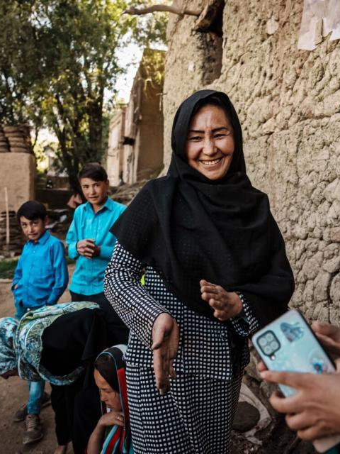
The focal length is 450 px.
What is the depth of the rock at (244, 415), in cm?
290.6
